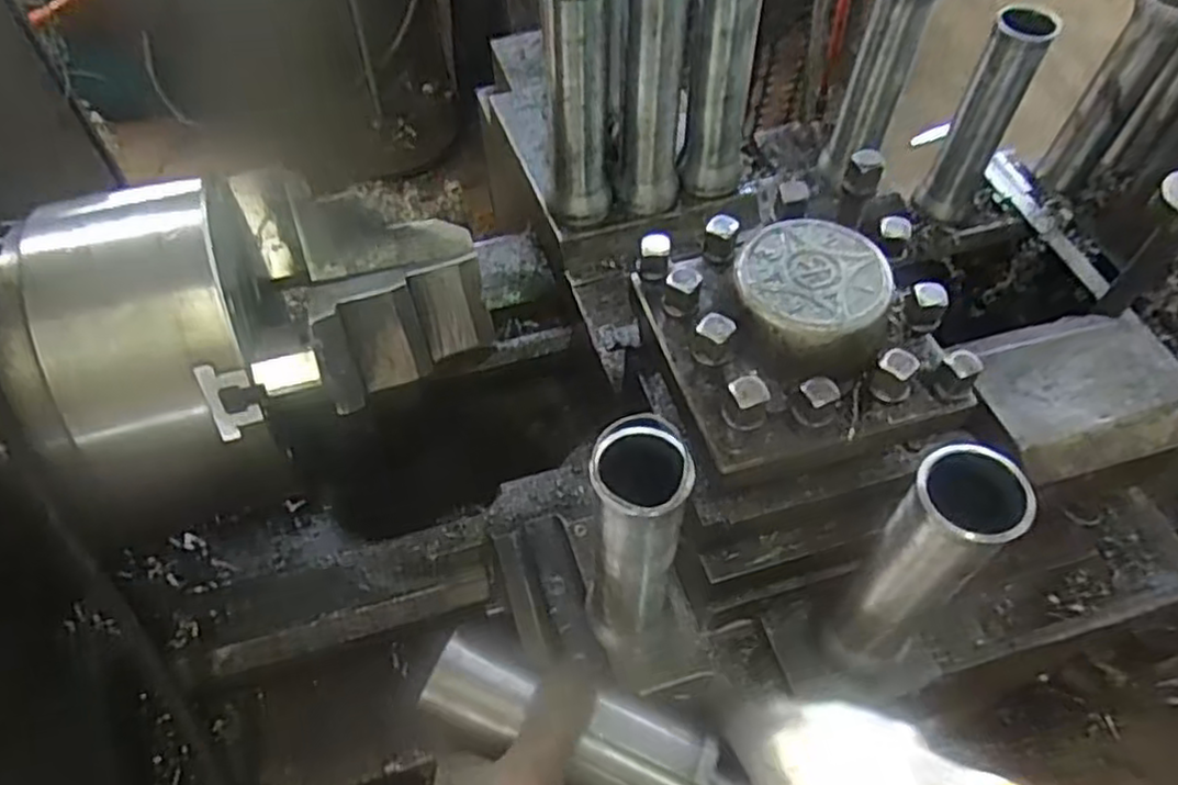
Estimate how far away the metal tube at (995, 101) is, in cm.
71.9
